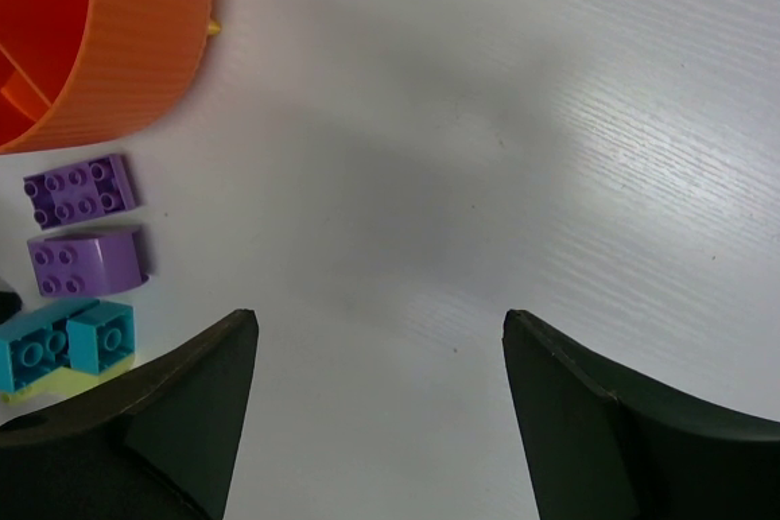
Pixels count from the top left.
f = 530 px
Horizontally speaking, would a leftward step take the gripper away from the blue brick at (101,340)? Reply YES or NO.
NO
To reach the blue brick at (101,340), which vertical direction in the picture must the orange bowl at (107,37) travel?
down
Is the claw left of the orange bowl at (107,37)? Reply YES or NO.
NO
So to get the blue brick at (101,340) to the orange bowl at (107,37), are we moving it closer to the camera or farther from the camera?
closer
